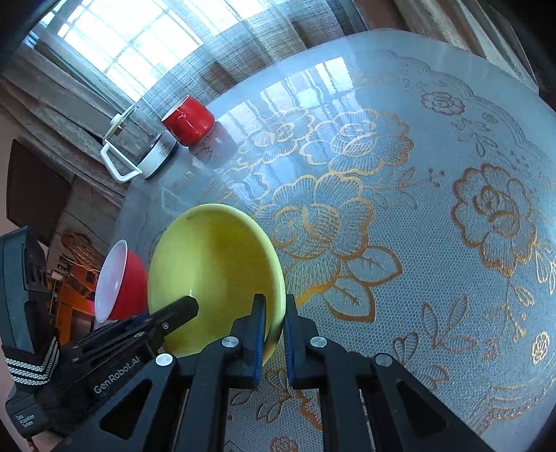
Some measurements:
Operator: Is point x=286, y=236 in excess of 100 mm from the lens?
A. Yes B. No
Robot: A
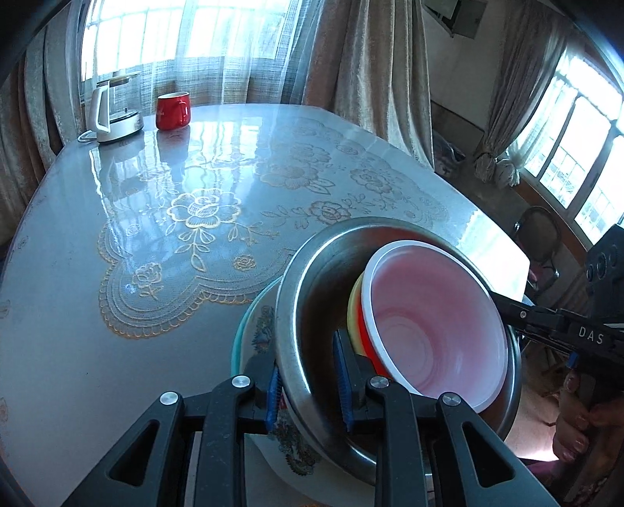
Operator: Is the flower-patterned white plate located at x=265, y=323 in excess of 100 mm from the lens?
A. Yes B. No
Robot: A
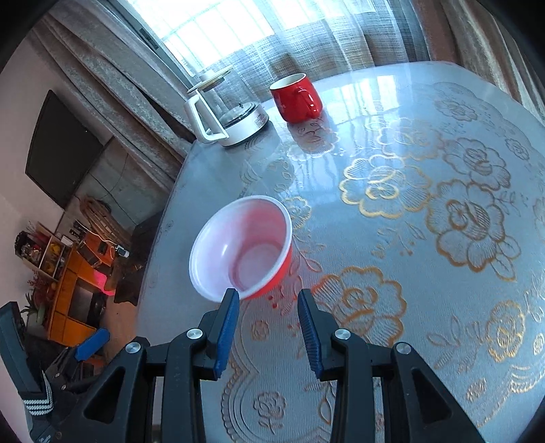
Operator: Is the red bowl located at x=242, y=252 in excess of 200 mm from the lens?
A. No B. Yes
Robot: B
